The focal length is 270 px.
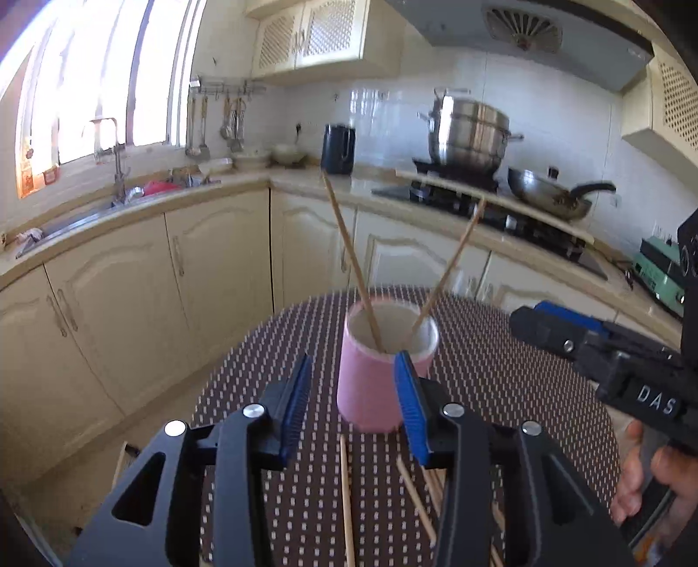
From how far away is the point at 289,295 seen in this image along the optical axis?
3.839 ft

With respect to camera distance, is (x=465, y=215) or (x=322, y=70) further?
(x=322, y=70)

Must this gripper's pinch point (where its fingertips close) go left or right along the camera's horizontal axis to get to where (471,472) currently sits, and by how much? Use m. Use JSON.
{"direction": "right", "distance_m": 0.030}

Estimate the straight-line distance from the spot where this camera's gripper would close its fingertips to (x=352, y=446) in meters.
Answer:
0.155

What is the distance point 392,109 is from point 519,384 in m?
1.328

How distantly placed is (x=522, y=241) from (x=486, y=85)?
81.6cm

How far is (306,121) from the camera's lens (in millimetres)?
1412

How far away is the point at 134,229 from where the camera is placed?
57.2cm

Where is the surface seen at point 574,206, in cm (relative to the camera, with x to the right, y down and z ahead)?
(63.3, -24.0, 53.4)

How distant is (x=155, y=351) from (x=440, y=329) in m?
0.927

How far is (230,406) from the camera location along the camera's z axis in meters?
0.250

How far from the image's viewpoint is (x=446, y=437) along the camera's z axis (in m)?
0.069

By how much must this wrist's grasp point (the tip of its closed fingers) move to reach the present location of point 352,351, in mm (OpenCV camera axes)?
(1, 12, 75)

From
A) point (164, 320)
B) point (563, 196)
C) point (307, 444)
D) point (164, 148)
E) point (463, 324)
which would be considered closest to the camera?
point (307, 444)

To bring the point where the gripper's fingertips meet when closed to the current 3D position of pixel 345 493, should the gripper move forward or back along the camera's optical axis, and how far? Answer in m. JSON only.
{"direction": "forward", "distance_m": 0.057}

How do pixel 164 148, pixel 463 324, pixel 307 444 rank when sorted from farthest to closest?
pixel 164 148, pixel 463 324, pixel 307 444

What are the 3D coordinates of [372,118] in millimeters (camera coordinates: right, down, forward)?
(113, -912, 1200)

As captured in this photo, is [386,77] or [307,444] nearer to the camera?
[307,444]

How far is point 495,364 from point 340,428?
244 mm

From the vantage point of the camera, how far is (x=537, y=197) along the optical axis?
616 mm

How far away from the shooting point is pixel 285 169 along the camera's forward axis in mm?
1213

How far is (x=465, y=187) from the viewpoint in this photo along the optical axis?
69.2 centimetres

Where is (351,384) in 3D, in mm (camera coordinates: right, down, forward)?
(0, 81, 223)

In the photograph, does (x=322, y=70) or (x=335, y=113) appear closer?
(x=322, y=70)

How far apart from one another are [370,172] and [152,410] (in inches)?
59.39

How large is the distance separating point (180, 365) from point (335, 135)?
112.8cm

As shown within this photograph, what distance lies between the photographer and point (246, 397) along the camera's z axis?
26.4 centimetres
